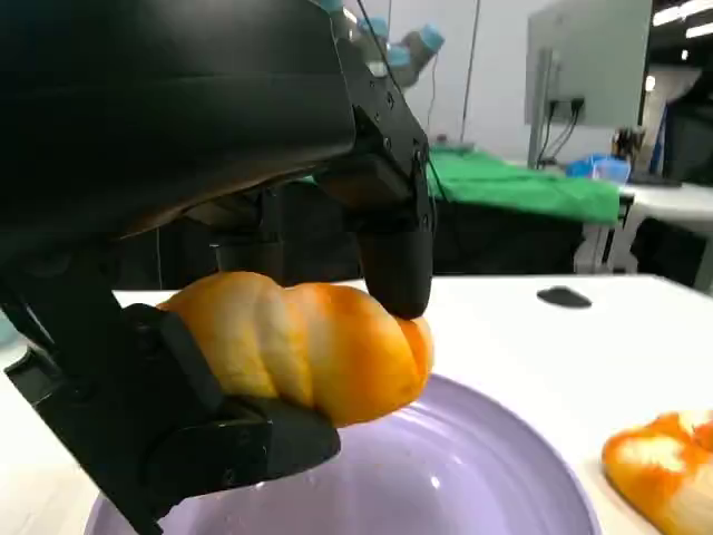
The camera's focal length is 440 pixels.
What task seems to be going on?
The gripper seems to be moving a bread-like item onto or off a purple plate.

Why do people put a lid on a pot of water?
To help it boil faster.

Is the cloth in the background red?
No, it's green.

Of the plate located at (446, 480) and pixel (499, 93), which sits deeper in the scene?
Pixel (499, 93) is further.

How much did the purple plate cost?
The photo can't tell me what the plate cost.

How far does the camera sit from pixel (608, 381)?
That's 336 millimetres.

